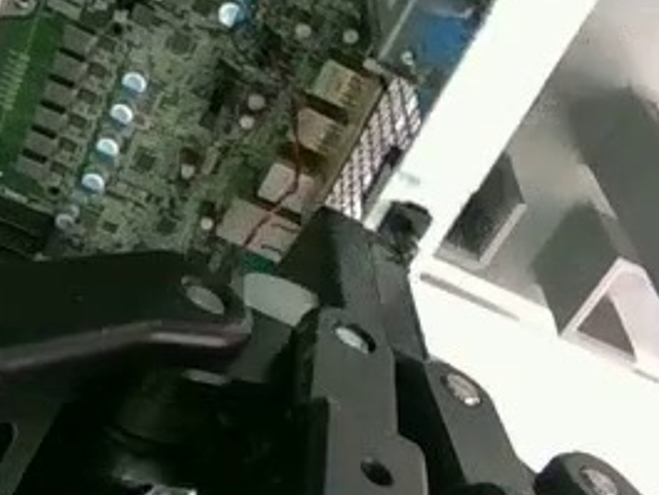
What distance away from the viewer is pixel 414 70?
9.00 inches

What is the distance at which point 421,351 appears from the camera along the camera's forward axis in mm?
132

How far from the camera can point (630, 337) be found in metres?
0.41

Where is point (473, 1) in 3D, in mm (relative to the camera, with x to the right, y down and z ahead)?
(31, -53, 220)

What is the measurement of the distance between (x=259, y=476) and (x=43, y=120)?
26.6 cm

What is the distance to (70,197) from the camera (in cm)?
36.5

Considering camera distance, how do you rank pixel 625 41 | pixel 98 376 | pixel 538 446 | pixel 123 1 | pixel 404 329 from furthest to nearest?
pixel 538 446, pixel 625 41, pixel 123 1, pixel 404 329, pixel 98 376

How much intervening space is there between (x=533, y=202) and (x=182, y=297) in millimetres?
289

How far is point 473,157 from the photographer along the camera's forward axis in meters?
0.20

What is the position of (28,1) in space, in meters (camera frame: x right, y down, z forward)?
(-0.101, -0.082, 0.331)

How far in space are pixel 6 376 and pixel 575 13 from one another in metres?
0.13

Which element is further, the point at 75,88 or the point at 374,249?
the point at 75,88

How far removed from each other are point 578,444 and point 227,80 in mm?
230

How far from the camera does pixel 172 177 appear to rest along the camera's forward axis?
0.36 metres

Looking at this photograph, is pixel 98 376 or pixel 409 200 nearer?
pixel 98 376

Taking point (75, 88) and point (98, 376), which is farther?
point (75, 88)

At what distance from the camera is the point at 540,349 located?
0.42m

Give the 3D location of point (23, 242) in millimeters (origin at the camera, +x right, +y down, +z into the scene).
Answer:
(-117, -2, 371)

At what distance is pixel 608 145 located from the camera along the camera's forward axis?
1.183ft

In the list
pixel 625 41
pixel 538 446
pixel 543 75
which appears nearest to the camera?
pixel 543 75

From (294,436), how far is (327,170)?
24.1cm

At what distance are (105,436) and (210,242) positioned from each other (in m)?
0.27

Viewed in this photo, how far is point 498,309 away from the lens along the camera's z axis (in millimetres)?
411
